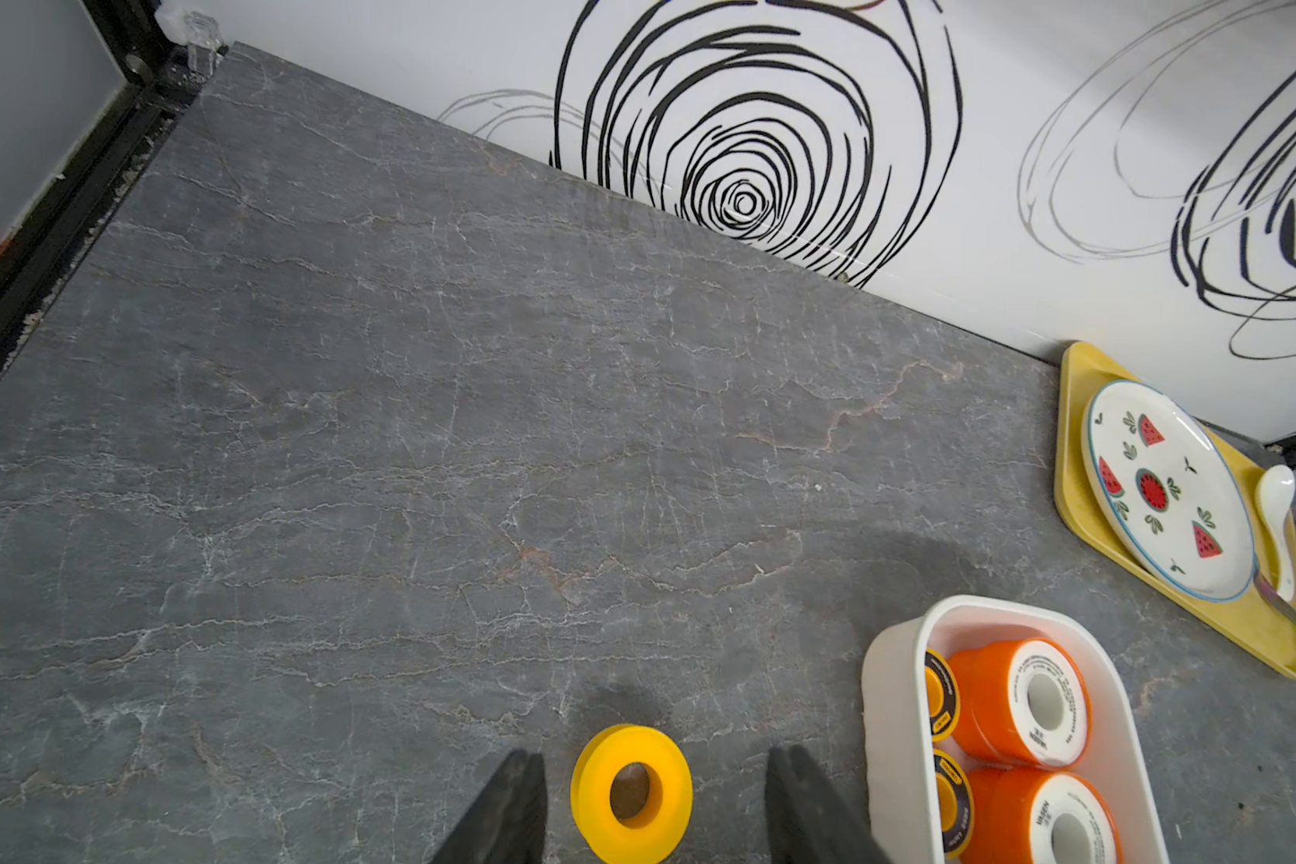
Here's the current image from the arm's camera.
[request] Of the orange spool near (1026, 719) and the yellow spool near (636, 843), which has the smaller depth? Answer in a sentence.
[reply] The yellow spool is closest.
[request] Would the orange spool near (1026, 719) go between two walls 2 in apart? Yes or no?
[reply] No
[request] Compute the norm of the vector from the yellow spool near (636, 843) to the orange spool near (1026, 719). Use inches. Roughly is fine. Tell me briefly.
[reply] ~10 in
